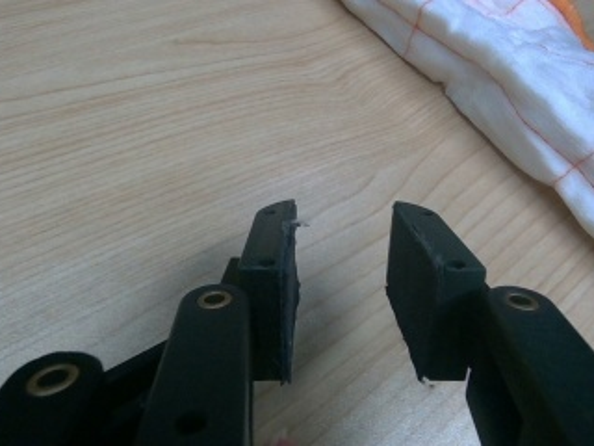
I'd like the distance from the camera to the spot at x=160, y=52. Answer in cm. 16.8
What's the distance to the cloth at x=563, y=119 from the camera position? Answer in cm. 15.3
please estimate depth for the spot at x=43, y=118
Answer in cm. 14.1
